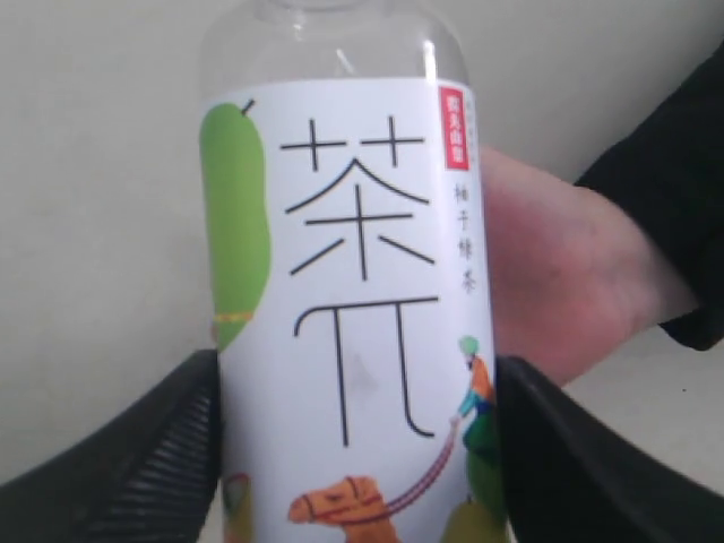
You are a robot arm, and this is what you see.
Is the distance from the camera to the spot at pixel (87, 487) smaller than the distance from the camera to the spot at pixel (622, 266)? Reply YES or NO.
YES
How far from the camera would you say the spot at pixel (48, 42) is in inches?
12.4 inches
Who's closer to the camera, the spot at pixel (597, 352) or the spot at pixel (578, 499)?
the spot at pixel (578, 499)
